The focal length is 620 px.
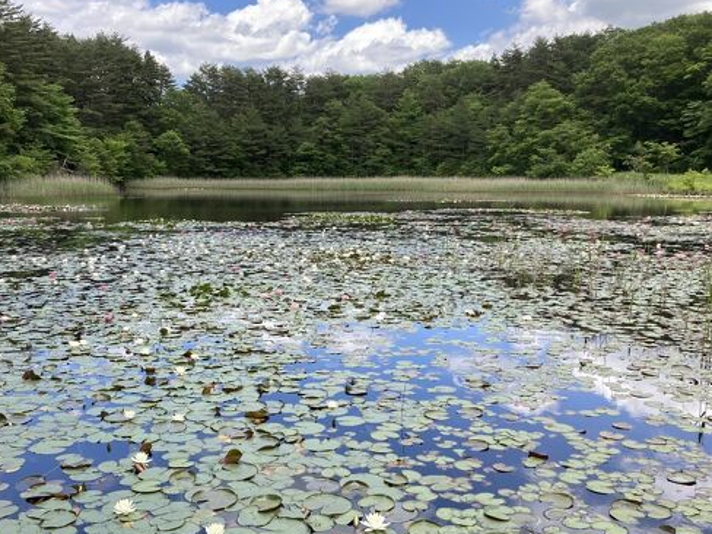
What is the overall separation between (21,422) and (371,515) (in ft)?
8.36

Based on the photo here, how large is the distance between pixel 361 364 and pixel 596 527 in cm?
276

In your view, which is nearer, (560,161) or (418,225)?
(418,225)

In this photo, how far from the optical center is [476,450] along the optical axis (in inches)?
149

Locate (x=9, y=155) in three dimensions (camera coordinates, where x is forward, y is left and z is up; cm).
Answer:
(3451, 1957, 630)

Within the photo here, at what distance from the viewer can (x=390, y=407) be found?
445 cm

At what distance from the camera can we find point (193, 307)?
7.50 meters

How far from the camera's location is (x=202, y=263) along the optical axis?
35.8 feet

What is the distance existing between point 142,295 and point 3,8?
44.1m

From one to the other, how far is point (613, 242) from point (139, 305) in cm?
1093

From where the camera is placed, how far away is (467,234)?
1612 cm

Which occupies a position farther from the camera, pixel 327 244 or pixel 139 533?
pixel 327 244

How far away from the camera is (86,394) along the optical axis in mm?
4486

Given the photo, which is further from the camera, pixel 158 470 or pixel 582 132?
pixel 582 132

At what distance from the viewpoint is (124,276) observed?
937 cm

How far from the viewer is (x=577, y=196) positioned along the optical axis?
4010 centimetres

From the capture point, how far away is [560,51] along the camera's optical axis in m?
71.1

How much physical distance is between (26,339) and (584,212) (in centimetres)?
2308

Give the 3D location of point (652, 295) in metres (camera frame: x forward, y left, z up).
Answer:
(8.61, -4.01, -0.39)

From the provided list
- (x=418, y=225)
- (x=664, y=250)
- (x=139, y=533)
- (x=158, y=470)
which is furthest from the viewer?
(x=418, y=225)

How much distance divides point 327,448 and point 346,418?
51 cm

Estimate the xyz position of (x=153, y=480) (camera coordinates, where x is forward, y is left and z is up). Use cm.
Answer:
(325, 109, -115)

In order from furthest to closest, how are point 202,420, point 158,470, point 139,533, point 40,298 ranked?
point 40,298
point 202,420
point 158,470
point 139,533
